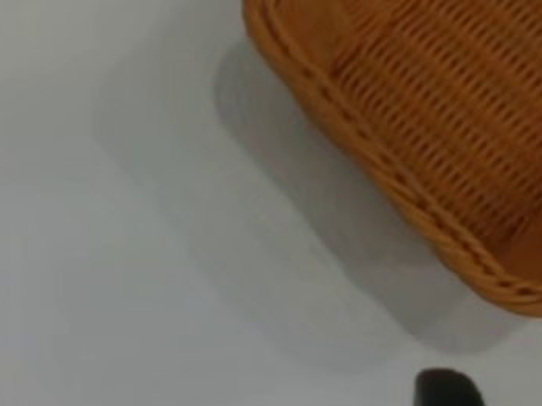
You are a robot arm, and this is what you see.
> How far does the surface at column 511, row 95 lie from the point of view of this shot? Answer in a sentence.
I'd say 48.9cm.
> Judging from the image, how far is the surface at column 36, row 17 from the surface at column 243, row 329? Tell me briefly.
Looks like 19.3cm.
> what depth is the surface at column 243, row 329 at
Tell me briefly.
Close to 45.0cm.
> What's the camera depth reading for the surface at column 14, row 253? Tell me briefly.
45.3cm from the camera.
